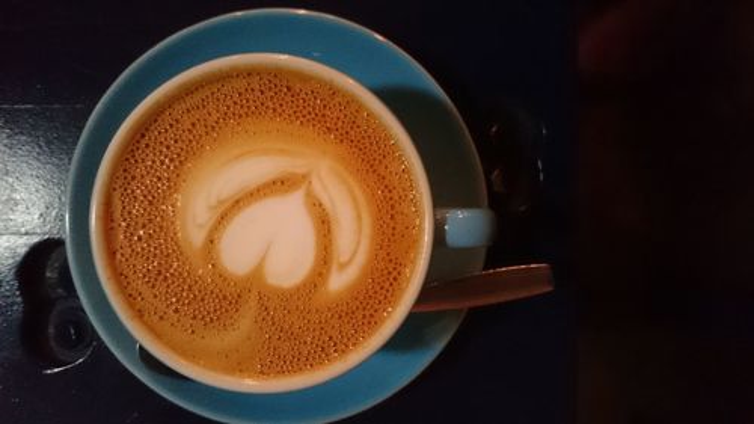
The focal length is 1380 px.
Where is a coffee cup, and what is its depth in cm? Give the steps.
Location: (266, 222)
Edges: (91, 219), (492, 228)
Apparent size = √((492 - 91)² + (228 - 219)²) = 401 px
True size ≈ 12.6 cm
Distance from the camera = focal length × true size / apparent size = 1380 × 12.6 / 401 = 43.4 cm
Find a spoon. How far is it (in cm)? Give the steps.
Location: (484, 288)
Edges: (413, 304), (551, 275)
Apparent size = √((551 - 413)² + (304 - 275)²) = 141 px
True size ≈ 4.7 cm
Distance from the camera = focal length × true size / apparent size = 1380 × 4.7 / 141 = 46.0 cm
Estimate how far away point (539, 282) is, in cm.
46.3
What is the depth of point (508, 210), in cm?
48.7
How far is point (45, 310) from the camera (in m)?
0.492
